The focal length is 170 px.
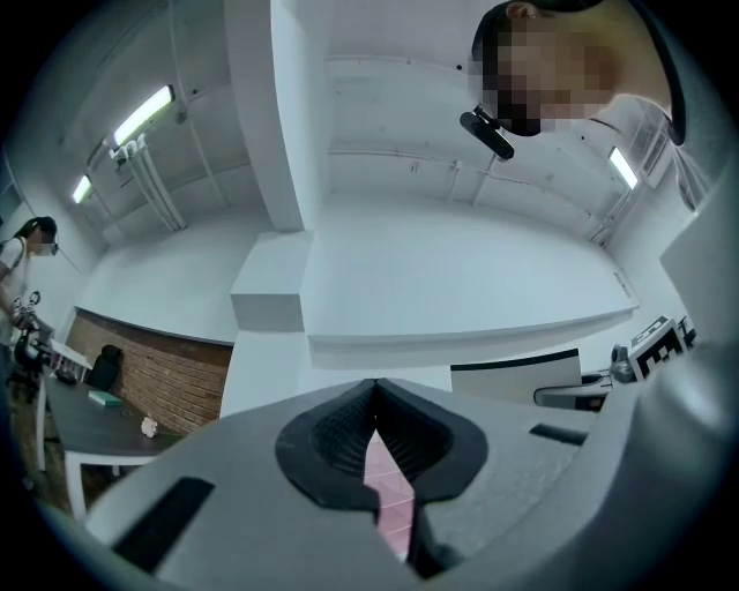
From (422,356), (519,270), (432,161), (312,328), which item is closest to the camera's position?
(312,328)

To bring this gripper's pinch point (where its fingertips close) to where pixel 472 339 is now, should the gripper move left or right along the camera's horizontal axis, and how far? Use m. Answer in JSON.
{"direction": "right", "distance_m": 0.666}

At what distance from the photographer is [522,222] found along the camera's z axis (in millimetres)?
1780

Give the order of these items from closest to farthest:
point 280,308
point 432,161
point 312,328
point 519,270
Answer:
point 280,308 → point 312,328 → point 519,270 → point 432,161

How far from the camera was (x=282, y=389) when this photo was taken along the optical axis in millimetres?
694

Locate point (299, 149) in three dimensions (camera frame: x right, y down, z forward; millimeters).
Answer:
(-430, -870, 830)

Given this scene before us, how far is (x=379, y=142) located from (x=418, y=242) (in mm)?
1297

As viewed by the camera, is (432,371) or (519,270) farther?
(519,270)

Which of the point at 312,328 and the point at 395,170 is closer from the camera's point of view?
the point at 312,328

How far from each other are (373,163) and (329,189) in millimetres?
548

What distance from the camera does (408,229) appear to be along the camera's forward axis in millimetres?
1438

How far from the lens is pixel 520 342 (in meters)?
1.022

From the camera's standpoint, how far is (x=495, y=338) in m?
1.041

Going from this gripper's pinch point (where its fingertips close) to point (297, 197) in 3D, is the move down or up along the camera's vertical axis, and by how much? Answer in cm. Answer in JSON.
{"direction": "up", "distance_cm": 62.0}

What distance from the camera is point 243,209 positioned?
1685 mm

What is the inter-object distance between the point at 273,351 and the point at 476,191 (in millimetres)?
2511

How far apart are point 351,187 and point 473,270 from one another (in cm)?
154.7

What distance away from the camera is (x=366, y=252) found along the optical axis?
1.244 meters

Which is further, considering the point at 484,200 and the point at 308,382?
the point at 484,200

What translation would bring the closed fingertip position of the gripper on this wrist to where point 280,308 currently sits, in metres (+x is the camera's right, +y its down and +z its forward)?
(-0.468, 0.024, 0.712)

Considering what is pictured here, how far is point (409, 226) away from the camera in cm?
145.7

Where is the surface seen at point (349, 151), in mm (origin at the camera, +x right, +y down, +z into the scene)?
(-217, -1423, 1456)

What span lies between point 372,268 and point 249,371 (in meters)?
0.936

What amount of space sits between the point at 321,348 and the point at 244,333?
0.454 m

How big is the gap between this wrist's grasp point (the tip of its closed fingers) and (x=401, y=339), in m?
0.895

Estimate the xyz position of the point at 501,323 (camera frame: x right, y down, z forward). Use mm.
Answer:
(833, 194, 951)

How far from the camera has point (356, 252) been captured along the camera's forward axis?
1.240m
